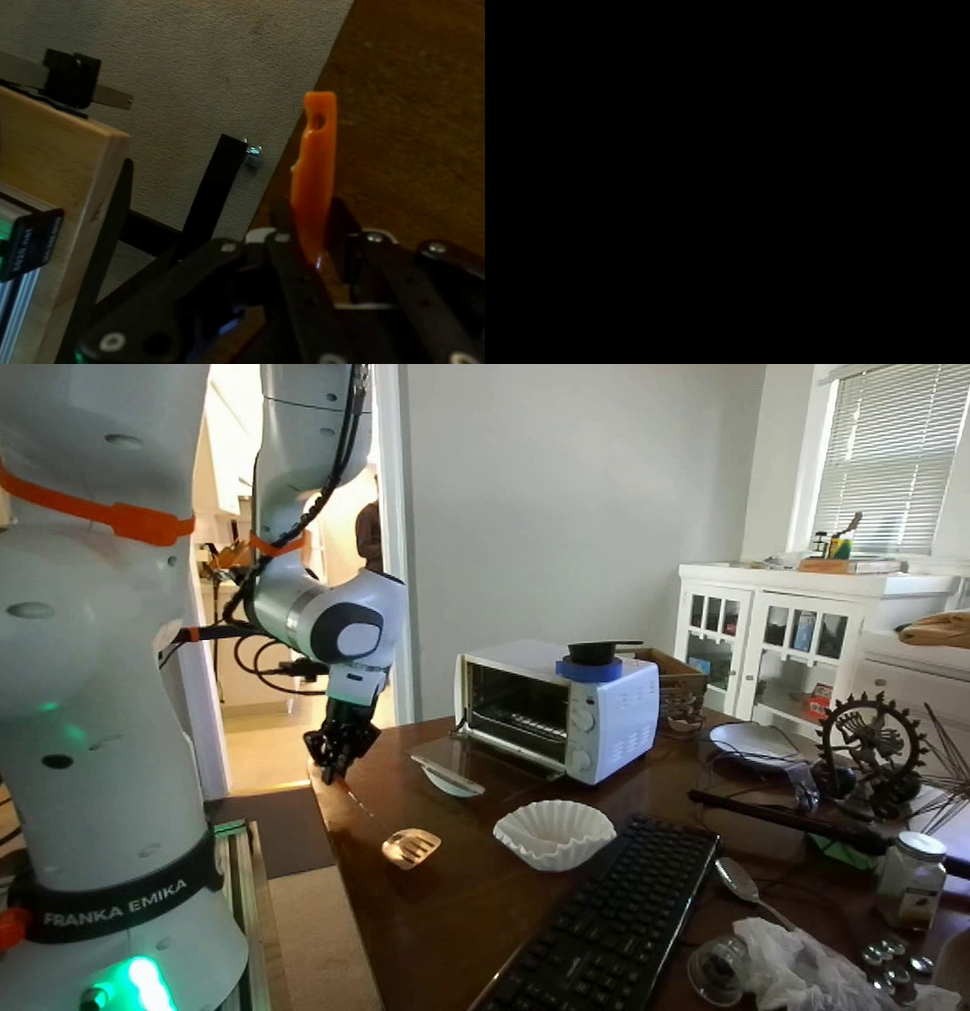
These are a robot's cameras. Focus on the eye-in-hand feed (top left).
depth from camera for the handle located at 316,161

15.2 cm

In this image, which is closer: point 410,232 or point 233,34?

point 410,232

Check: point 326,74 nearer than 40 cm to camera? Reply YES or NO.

YES

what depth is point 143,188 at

99.7 cm

